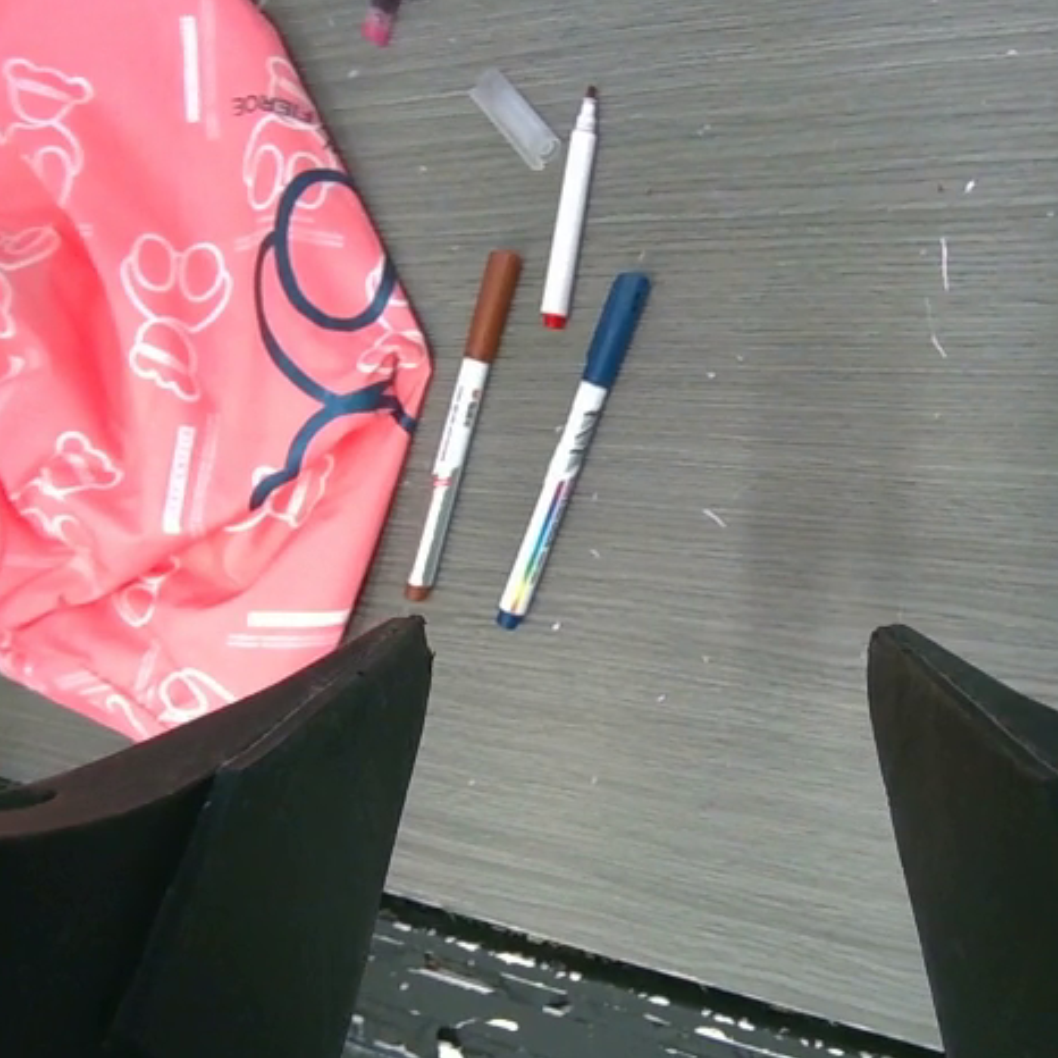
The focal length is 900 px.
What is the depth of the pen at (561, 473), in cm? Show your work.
Real size ≈ 14.0 cm
Opposite edges: (504, 625), (636, 274)
Apparent size = √((636 - 504)² + (625 - 274)²) = 375 px
Distance = focal length · real size / apparent size = 900 · 14.0 / 375 = 33.6 cm
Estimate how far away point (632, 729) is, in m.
0.338
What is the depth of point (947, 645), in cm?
29.5
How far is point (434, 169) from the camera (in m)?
0.352
